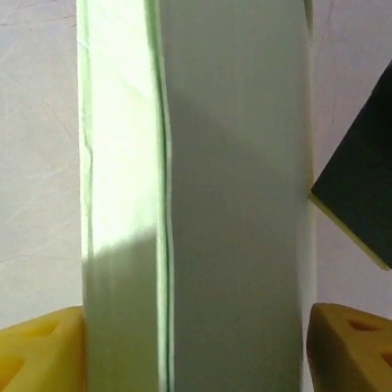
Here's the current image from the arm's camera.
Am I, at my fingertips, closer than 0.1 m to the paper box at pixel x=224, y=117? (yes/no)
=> yes
